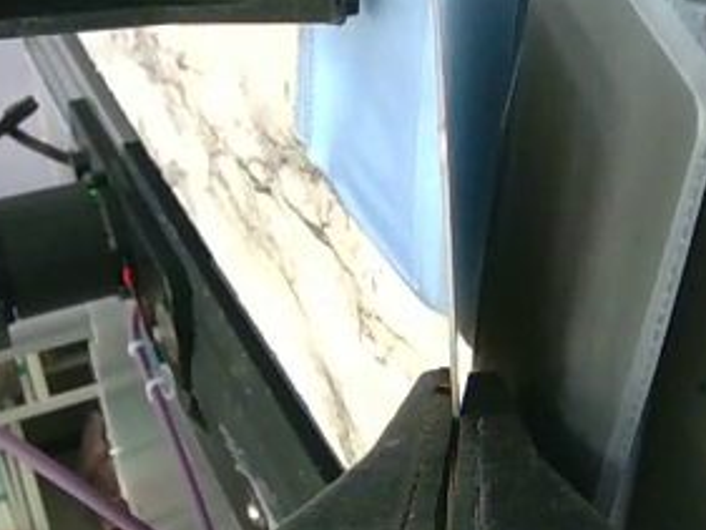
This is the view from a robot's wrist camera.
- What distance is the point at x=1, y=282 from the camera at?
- The point at x=1, y=282 sits about 50.3 centimeters away.
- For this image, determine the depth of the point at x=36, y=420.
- 256.8 centimeters.
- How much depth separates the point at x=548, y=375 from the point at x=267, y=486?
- It's 27.3 centimeters deeper.
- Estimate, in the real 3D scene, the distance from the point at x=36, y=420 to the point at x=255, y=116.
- Around 243.0 centimeters, point to point.
